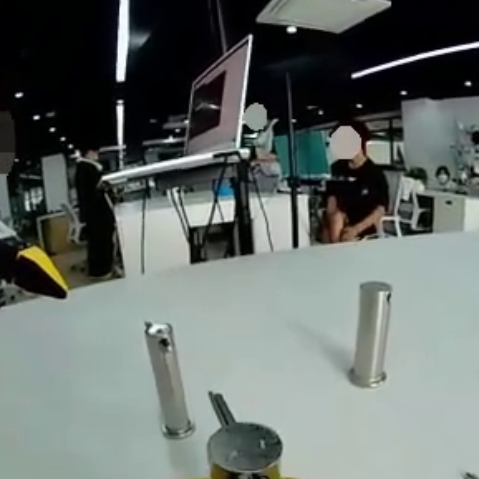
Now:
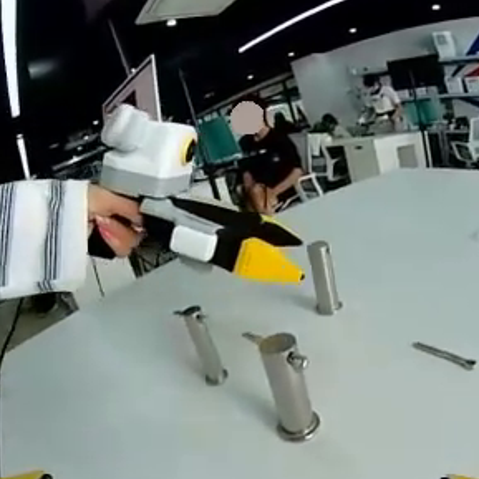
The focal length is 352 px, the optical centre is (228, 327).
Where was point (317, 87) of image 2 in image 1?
[422, 132]
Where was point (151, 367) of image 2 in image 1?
[119, 380]
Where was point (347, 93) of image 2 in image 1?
[450, 147]
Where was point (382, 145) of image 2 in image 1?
[472, 206]
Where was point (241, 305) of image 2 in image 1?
[255, 340]
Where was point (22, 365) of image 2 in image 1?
[9, 326]
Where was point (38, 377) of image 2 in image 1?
[14, 345]
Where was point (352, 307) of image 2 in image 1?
[396, 383]
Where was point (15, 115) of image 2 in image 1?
[120, 79]
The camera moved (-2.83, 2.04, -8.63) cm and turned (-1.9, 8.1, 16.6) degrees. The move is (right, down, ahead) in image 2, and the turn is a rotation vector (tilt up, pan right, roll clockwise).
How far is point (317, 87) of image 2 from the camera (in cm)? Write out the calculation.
Same point in image 1: (422, 132)
Lens distortion: too large to triangulate
Depth by eye ≈ 479.8 cm
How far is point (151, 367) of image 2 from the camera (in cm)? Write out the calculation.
Same point in image 1: (119, 380)
Lens distortion: too large to triangulate
Depth by eye ≈ 32.2 cm
